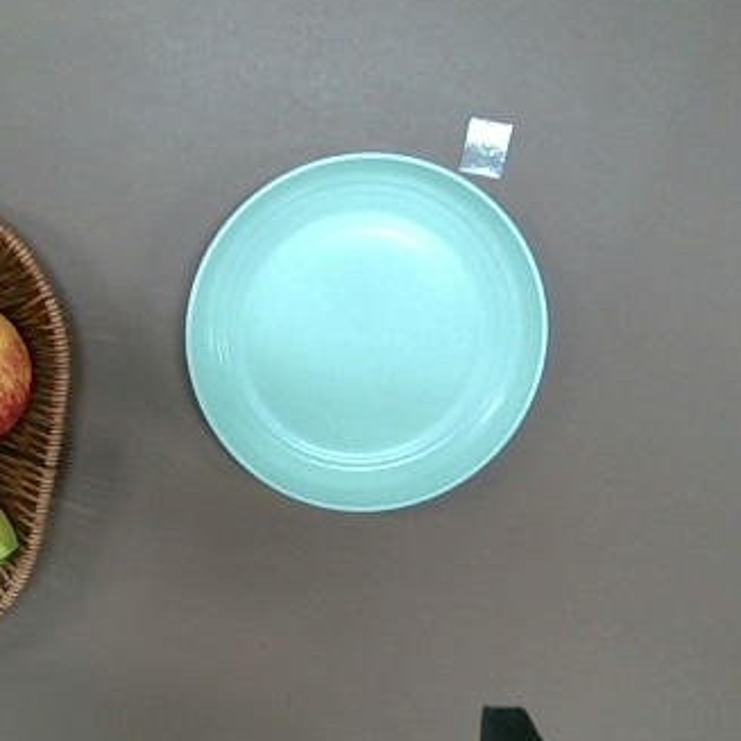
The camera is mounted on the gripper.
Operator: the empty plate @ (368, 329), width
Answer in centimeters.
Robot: 19.9 centimeters
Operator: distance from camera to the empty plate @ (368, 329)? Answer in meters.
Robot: 0.499 meters
